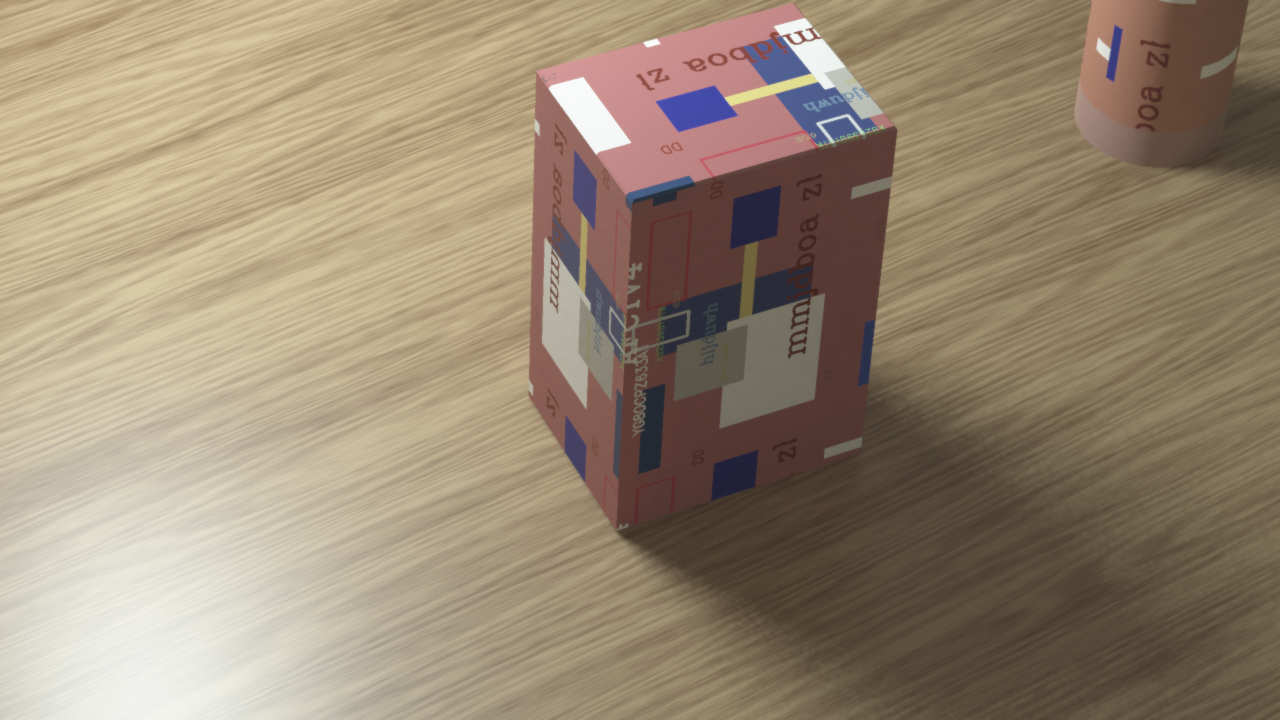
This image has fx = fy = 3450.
(1) Q: distance between the point at <1163, 34> and the point at <98, 486>?
Options: 18.8 cm | 36.5 cm
Solution: 36.5 cm
(2) the point at <654, 228> vs the point at <1166, 319>, which is further away
Options: the point at <654, 228> | the point at <1166, 319>
Solution: the point at <1166, 319>
(3) The box seen at <705, 261> is how far from the camera?
Options: 148.4 cm | 94.5 cm | 60.2 cm | 233.1 cm
Solution: 94.5 cm
(4) Distance between the point at <856, 129> and the box seen at <705, 261> please
Options: 5.5 cm | 9.1 cm | 2.0 cm | 3.3 cm
Solution: 5.5 cm
(5) From the camera's point of view, is the point at <1033, 246> more than 200 cm away?
Options: Yes | No
Solution: No
(6) For this image, determine the depth of the point at <98, 486>.
Options: 24.0 cm | 11.7 cm | 100.9 cm | 49.2 cm
Solution: 100.9 cm
